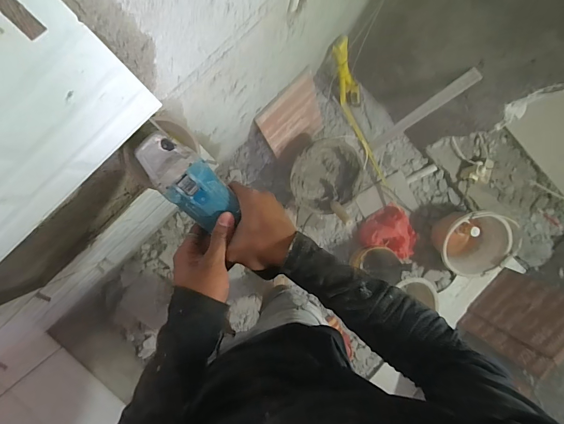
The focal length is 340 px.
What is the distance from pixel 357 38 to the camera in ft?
3.590

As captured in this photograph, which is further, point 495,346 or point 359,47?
point 495,346

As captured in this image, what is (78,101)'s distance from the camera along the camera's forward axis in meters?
0.273

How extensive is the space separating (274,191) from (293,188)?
20.4 cm

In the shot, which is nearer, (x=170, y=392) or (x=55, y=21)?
(x=55, y=21)

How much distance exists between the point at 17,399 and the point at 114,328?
1.735 ft

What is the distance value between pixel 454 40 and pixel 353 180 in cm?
52.5

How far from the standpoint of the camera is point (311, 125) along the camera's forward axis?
134.6 centimetres

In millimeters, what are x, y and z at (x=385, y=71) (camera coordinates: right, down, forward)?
(348, -474, 1149)

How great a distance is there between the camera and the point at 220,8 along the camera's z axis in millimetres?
387

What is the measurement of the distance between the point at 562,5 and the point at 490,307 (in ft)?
3.520

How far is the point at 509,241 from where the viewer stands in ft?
4.234

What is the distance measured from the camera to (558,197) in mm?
1325

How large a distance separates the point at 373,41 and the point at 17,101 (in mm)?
1068

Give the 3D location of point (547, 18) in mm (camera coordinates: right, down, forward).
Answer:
(528, -385, 678)

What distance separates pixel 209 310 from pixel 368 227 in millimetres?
1100

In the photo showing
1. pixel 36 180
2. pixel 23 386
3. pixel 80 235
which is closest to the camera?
pixel 36 180

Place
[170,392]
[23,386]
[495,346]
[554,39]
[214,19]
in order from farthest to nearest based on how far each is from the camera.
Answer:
[495,346], [23,386], [554,39], [214,19], [170,392]

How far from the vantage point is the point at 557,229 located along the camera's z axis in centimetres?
140.2

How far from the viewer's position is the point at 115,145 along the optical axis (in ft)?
1.292

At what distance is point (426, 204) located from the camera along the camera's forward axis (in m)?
1.443

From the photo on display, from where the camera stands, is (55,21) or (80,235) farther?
(80,235)

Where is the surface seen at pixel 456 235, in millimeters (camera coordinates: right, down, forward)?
(736, 100, 1440)
